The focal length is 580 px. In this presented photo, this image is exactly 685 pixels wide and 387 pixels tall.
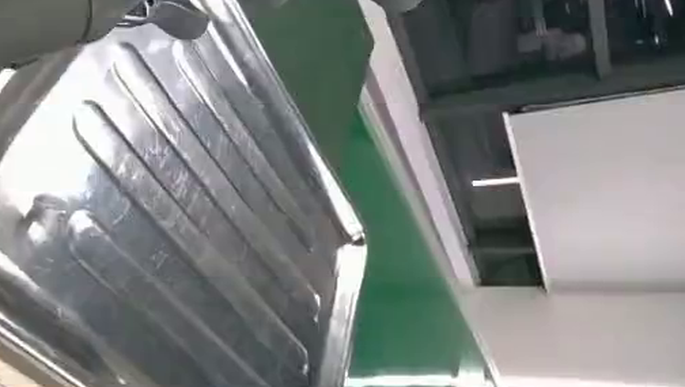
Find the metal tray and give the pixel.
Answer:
(140, 231)

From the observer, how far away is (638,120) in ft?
9.79

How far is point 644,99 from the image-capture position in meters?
2.91

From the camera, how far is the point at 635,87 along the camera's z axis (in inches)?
114.12

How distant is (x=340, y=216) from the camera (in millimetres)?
493

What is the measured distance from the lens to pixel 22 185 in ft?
0.70

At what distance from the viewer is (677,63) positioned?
2819mm

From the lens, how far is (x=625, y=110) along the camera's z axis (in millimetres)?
2967

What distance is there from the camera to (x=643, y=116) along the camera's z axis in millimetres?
2966
